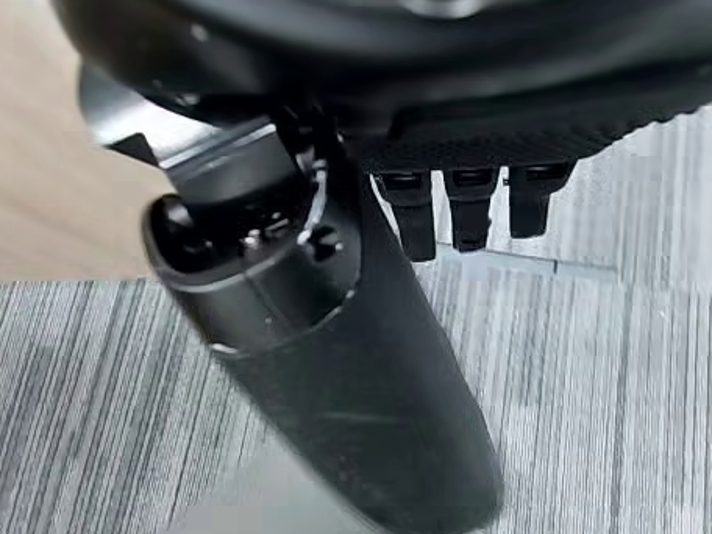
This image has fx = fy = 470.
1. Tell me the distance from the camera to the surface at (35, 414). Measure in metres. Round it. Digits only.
0.57
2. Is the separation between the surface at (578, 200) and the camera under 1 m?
Yes
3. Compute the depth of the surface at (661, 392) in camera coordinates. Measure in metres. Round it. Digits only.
0.52
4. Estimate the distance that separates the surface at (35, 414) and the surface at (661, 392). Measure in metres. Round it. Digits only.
0.72
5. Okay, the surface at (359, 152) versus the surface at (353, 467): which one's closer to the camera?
surface at (359, 152)
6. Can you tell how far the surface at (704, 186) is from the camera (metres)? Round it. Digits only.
0.58
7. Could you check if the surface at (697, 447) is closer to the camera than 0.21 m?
No
